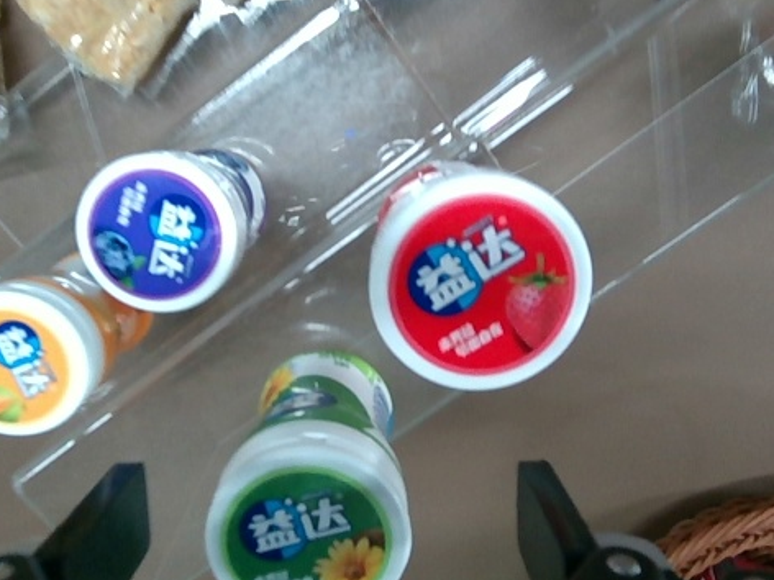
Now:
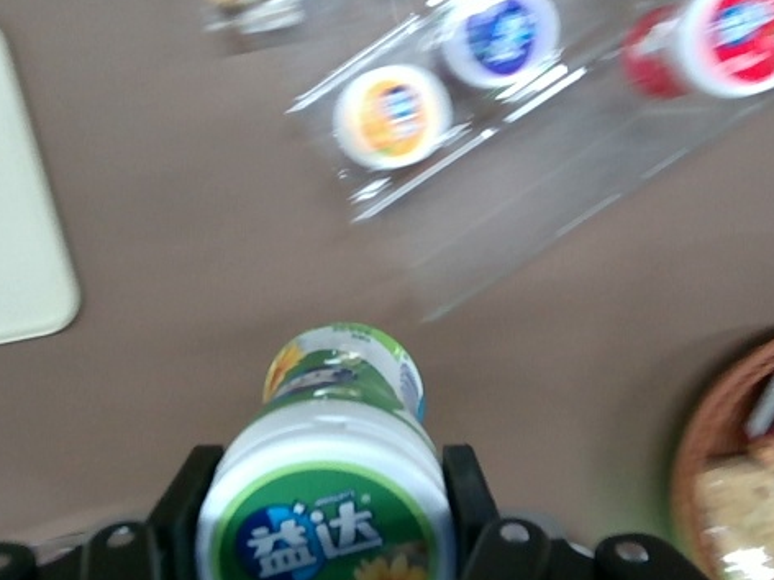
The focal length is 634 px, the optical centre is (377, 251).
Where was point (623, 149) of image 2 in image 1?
hidden
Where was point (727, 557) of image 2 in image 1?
out of view
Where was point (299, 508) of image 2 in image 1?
moved
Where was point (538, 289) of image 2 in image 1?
hidden
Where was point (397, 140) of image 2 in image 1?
[22, 397]
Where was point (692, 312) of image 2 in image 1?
[594, 479]
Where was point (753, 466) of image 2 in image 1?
out of view
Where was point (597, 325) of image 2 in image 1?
[471, 500]
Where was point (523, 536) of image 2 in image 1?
on the gripper
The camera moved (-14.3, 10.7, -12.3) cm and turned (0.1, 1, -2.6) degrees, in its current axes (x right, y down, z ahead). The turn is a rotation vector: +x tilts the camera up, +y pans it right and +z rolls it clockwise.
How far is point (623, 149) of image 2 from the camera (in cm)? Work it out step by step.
Same point in image 1: hidden, so can't triangulate
Depth ≈ 51.8 cm
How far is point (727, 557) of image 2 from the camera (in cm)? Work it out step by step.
Same point in image 1: out of view, so can't triangulate
Depth ≈ 53.0 cm
